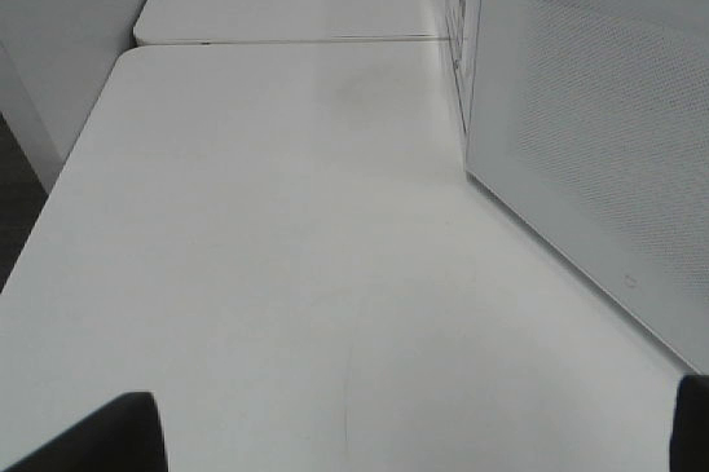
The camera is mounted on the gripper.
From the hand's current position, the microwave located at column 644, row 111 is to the right.
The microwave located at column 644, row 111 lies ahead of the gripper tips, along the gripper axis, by 10 in.
